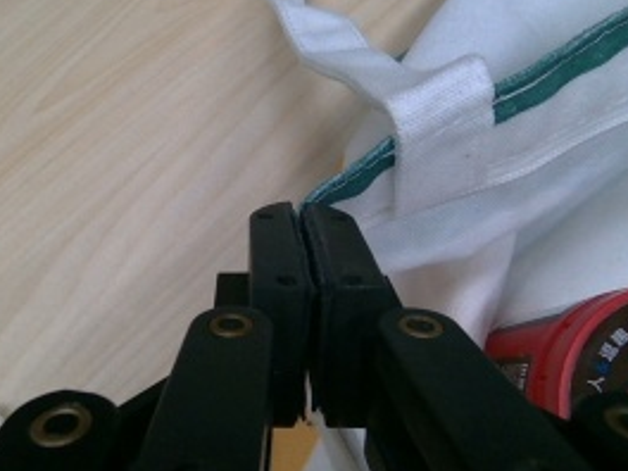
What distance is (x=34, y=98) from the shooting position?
8.74 inches

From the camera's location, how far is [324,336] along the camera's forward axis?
0.279 ft

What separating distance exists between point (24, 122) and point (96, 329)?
10.0 cm

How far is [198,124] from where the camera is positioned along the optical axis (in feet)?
0.721

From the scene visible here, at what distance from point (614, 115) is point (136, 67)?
0.604 ft

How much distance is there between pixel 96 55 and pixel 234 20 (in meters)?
0.065

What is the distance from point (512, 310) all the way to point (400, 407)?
14.4 cm

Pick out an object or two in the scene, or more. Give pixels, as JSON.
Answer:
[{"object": "handle strap", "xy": [424, 93]}]

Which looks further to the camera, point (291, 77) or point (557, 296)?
point (291, 77)

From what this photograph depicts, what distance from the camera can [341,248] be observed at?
97mm

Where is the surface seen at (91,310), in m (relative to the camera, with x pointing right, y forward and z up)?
(-0.089, 0.197, -0.030)

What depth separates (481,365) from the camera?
70 millimetres

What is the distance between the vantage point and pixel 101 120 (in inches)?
8.65

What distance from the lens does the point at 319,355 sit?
0.284 ft

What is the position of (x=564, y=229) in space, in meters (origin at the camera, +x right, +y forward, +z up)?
(0.096, 0.208, 0.002)

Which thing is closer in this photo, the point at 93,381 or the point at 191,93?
the point at 93,381

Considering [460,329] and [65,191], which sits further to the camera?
[65,191]

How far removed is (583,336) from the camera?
0.126 metres
